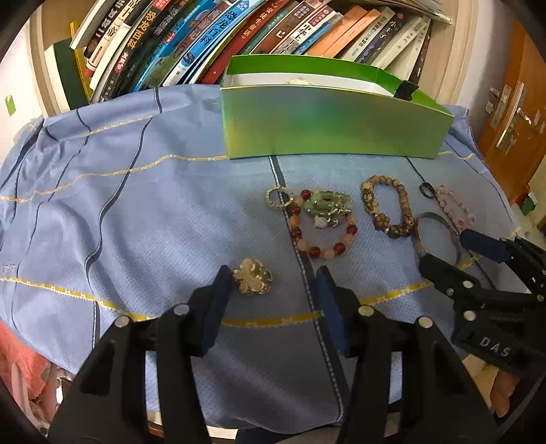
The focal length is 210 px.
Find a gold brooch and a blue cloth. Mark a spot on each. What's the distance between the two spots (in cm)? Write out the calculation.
Gold brooch: pixel (253, 276), depth ≈ 12.0 cm
Blue cloth: pixel (126, 205), depth ≈ 15.9 cm
Difference in the image plane ≈ 13.2 cm
Depth difference = 15.9 − 12.0 = 3.9 cm
Distance = √(difference in the image plane² + depth difference²) = √(13.2² + 3.9²) = 13.8 cm
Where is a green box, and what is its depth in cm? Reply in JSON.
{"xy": [300, 116], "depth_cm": 16.8}
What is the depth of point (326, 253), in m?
0.138
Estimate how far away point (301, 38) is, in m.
0.255
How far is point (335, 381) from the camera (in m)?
0.085
